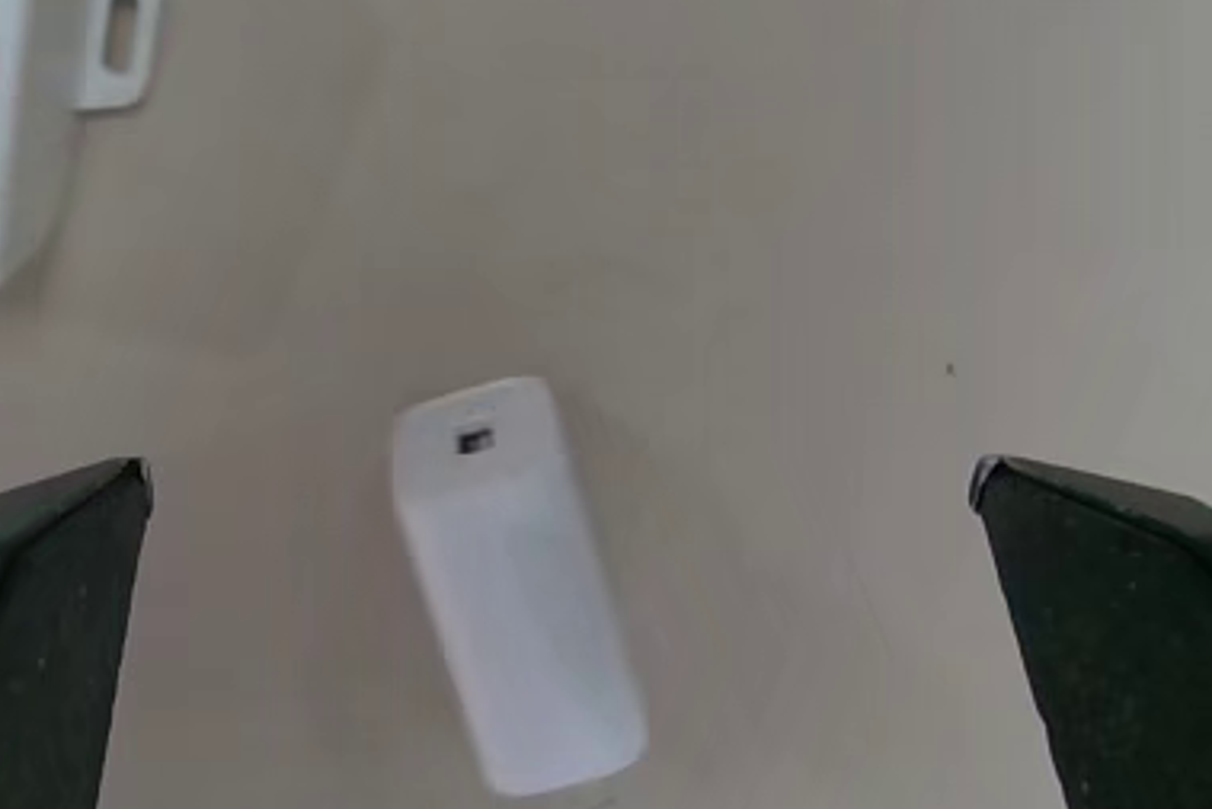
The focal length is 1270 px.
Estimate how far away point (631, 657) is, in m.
0.184
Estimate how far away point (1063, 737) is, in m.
0.093
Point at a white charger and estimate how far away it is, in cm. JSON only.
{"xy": [516, 631], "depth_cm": 16.9}
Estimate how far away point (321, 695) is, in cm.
18.2
